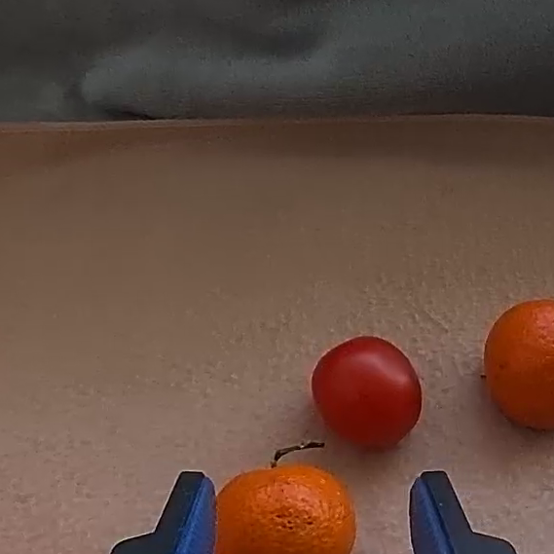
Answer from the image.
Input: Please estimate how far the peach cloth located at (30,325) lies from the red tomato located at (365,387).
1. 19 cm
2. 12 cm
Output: 2
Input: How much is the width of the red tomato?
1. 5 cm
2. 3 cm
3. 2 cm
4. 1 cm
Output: 2
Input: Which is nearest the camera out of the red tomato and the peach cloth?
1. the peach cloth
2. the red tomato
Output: 2
